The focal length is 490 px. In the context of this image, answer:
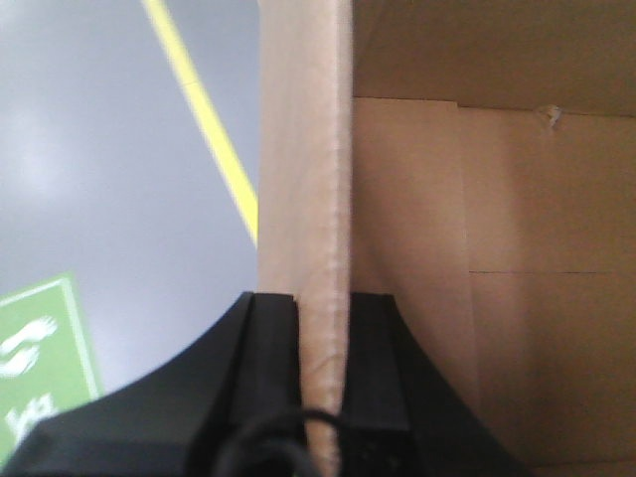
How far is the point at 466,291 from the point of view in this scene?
0.343 m

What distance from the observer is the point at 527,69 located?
1.040 ft

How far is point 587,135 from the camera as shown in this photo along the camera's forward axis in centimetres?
38.4

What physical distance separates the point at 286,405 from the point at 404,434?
0.064ft

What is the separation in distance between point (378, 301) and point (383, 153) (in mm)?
252

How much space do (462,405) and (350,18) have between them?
0.261ft

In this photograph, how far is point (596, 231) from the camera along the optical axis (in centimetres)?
37.3

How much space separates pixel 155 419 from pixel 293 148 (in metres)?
0.084

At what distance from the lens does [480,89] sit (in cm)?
33.7

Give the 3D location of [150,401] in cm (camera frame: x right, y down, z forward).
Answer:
(-2.2, 2.7, 7.1)

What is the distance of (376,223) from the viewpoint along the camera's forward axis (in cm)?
34.3

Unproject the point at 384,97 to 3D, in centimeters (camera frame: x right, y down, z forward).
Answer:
(5.6, -8.3, 35.1)

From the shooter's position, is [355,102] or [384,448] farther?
[355,102]

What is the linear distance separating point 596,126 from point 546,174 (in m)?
0.060

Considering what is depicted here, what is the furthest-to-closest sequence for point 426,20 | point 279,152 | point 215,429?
point 426,20 → point 279,152 → point 215,429

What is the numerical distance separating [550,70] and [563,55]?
15 mm

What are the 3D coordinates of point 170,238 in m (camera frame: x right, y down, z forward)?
(-0.291, 0.051, 1.077)

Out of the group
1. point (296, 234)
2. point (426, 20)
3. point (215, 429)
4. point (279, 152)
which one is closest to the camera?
point (215, 429)

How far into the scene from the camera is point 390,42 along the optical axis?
0.288 metres

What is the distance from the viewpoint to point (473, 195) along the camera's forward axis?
1.166 feet

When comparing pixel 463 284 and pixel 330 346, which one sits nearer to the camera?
pixel 330 346

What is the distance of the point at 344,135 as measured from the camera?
0.322 ft
